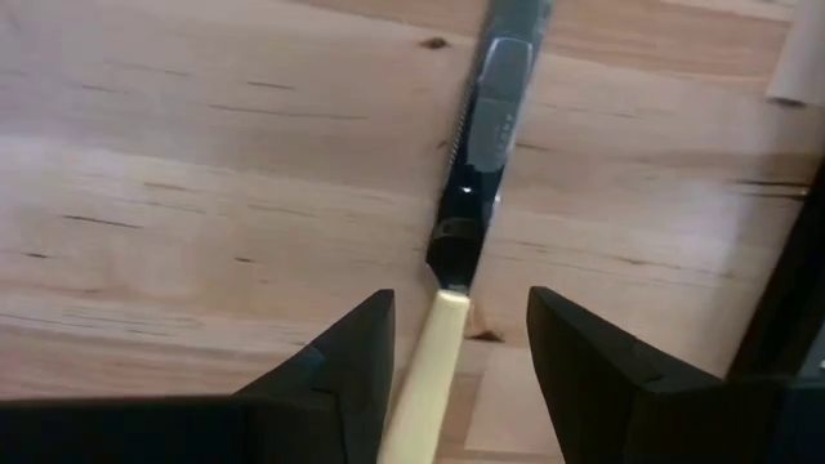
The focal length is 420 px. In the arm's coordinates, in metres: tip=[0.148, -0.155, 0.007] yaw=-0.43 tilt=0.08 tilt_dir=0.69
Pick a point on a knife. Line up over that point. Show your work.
Knife: at (503, 70)
Where the gripper would land: (452, 279)
Error right in the image ≈ 0.012 m
Error up in the image ≈ 0.060 m
Image right, in the arm's axes = (cos(yaw), sin(yaw)) = (cos(-0.43), sin(-0.43)) = (0.909, -0.417)
Image up, in the arm's axes = (-sin(yaw), cos(yaw)) = (0.417, 0.909)
Move = error right × image right + error up × image up = 0.012 × (0.909, -0.417) + 0.060 × (0.417, 0.909) = (0.036, 0.050) m
New position = tip + move = (0.148, -0.155) + (0.036, 0.050) = (0.184, -0.105) m
Length of the move = √(0.036² + 0.050²) = 0.062 m
Lined up already (within 0.02 m)? 0.062 ≥ 0.02, so no
